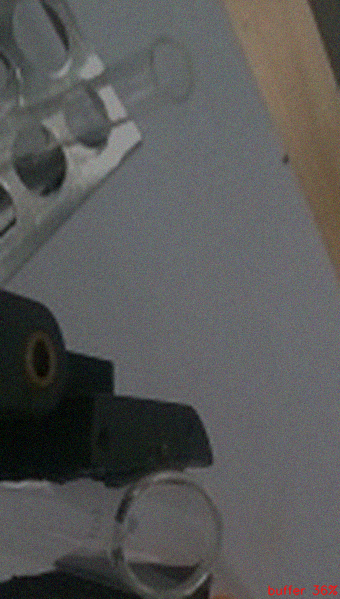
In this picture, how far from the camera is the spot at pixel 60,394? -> From where the picture was taken, the spot at pixel 60,394 is about 8.0 cm away.
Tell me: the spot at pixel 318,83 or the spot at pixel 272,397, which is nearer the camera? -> The nearer to the camera, of the spot at pixel 318,83 and the spot at pixel 272,397, is the spot at pixel 272,397.
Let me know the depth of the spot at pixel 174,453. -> The estimated depth of the spot at pixel 174,453 from the camera is 10.0 cm.
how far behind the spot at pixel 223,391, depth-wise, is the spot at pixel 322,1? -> The range offset of the spot at pixel 322,1 beyond the spot at pixel 223,391 is 132.4 cm.
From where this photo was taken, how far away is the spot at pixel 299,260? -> Along the camera's viewing axis, the spot at pixel 299,260 is 42.1 cm out.
